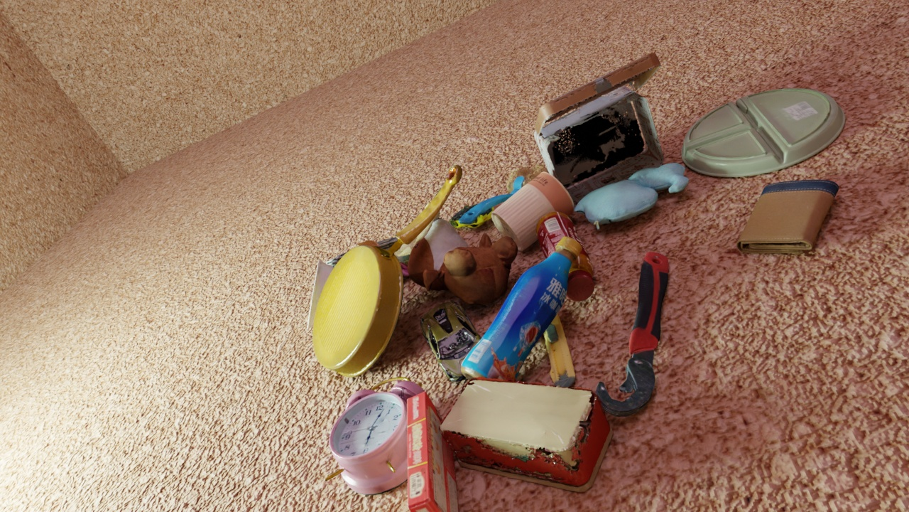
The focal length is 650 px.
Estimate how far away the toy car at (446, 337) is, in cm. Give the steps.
Edges: (427, 313), (464, 379)
Real span: about 10.3 cm
Span in the image = sqrt((464 - 427)^2 + (379 - 313)^2) = 76 px
Distance = focal length * real span / span in the image = 650 * 10.3 / 76 = 88.1 cm
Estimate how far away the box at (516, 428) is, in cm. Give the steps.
Edges: (448, 412), (607, 446)
Real span: about 17.0 cm
Span in the image = sqrt((607 - 448)^2 + (446 - 412)^2) = 163 px
Distance = focal length * real span / span in the image = 650 * 17.0 / 163 = 67.8 cm
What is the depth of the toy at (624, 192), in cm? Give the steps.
Edges: (577, 211), (682, 165)
Real span: about 17.2 cm
Span in the image = sqrt((682 - 577)^2 + (211 - 165)^2) = 115 px
Distance = focal length * real span / span in the image = 650 * 17.2 / 115 = 97.2 cm
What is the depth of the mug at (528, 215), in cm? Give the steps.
Edges: (501, 235), (564, 187)
Real span: about 12.7 cm
Span in the image = sqrt((564 - 501)^2 + (235 - 187)^2) = 79 px
Distance = focal length * real span / span in the image = 650 * 12.7 / 79 = 104.5 cm
